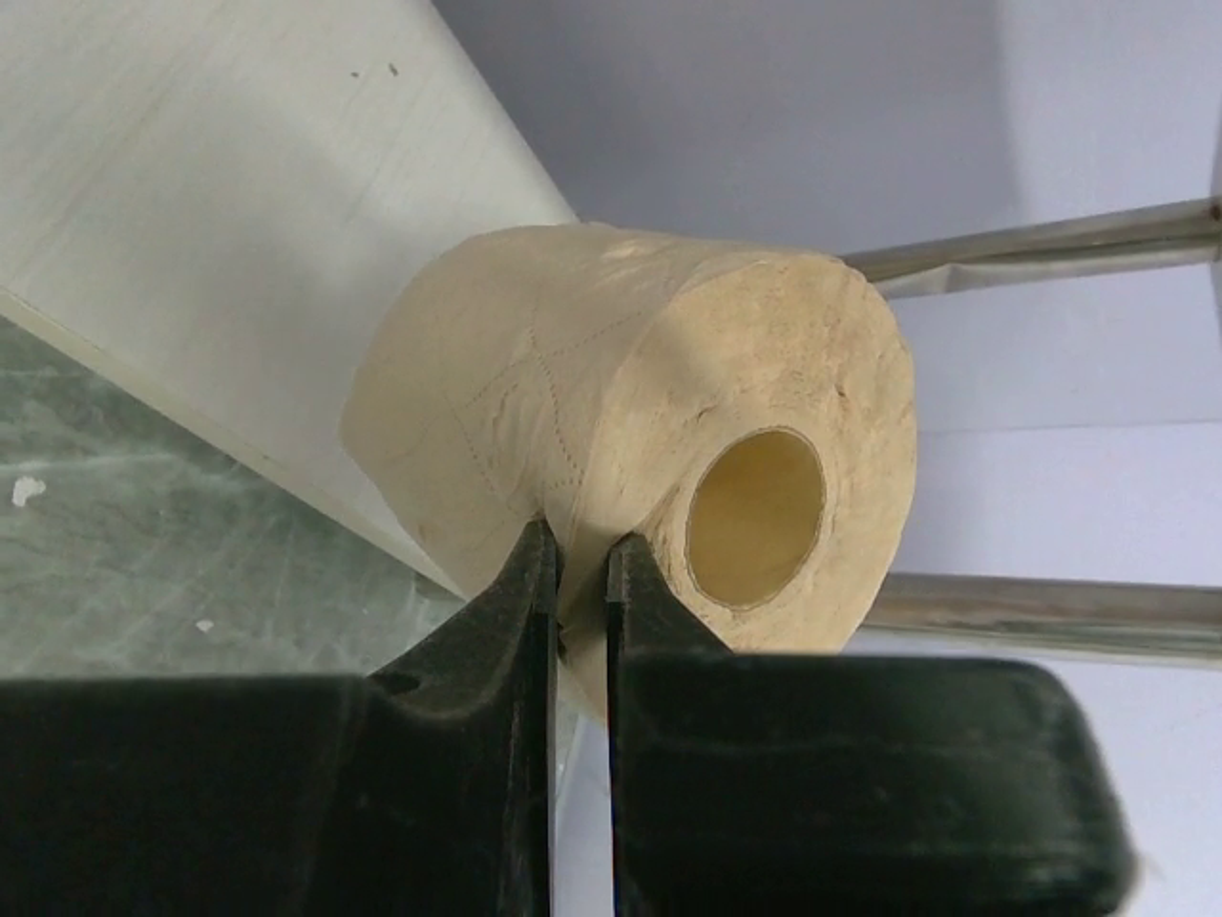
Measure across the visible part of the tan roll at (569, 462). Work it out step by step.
Actual span ≈ 15.7 cm
Opposite edges: (343, 434), (907, 506)
Apparent span = √((907 − 343)² + (506 − 434)²) = 569 px
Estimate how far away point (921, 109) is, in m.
0.358
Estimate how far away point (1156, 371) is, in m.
0.447
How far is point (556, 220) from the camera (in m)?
0.376
